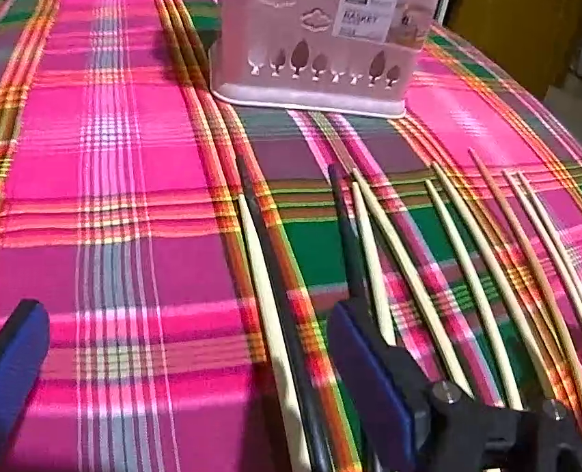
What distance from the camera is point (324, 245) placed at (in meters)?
0.200

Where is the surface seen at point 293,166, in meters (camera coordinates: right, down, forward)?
(0.002, -0.038, 0.232)

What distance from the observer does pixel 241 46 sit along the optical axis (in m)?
0.240

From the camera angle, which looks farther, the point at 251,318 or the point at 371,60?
the point at 371,60

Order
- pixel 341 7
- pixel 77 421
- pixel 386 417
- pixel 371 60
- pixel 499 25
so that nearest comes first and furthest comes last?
pixel 386 417
pixel 77 421
pixel 341 7
pixel 371 60
pixel 499 25

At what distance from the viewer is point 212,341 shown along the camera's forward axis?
0.155 meters

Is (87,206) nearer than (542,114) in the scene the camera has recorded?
Yes

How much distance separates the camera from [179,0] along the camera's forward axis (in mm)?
389

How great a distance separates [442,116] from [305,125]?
12.9 cm

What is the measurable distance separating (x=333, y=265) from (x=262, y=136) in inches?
3.74

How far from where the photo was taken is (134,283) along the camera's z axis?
16.2cm

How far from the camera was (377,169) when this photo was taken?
0.249m

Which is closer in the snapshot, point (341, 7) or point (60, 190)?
point (60, 190)

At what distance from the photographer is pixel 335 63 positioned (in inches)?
10.22

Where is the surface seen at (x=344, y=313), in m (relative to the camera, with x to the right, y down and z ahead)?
(0.015, 0.021, 0.113)

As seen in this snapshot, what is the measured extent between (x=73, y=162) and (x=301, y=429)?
171 millimetres

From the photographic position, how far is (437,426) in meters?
0.076

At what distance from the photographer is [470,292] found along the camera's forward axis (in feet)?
0.662

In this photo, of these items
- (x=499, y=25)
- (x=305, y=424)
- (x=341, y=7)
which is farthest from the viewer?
(x=499, y=25)

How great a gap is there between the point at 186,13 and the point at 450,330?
0.362m

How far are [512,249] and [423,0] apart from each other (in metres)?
0.161

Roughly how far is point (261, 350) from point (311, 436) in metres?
0.039

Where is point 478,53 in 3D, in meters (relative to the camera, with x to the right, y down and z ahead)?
(0.249, -0.214, 0.457)
